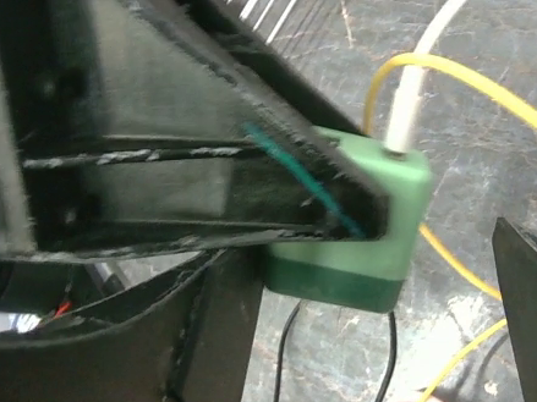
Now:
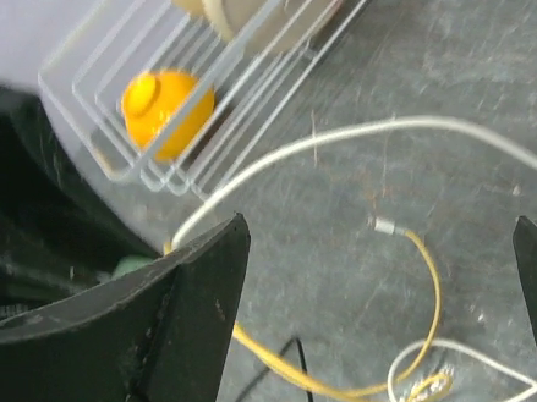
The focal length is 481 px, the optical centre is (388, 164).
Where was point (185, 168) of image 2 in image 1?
hidden
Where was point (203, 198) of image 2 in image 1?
hidden
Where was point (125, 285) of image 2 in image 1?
on the gripper
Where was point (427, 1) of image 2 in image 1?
out of view
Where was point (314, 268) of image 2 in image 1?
hidden
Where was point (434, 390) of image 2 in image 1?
hidden
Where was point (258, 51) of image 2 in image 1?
out of view
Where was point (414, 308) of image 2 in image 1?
[497, 187]
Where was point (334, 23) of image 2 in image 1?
out of view
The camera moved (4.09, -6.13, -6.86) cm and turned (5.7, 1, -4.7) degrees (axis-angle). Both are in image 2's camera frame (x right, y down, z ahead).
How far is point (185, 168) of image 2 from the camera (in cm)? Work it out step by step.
Same point in image 1: hidden, so can't triangulate
Estimated depth: about 55.7 cm
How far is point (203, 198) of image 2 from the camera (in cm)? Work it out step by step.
Same point in image 1: hidden, so can't triangulate
Estimated depth: about 52.5 cm
